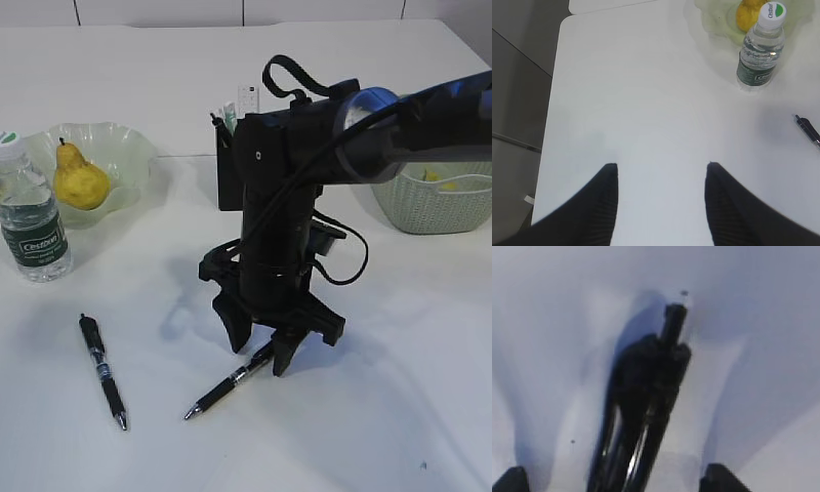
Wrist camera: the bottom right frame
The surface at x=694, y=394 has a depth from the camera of 115 mm.
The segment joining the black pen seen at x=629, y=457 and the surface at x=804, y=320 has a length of 51 mm.
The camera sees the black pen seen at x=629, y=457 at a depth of 111 mm.
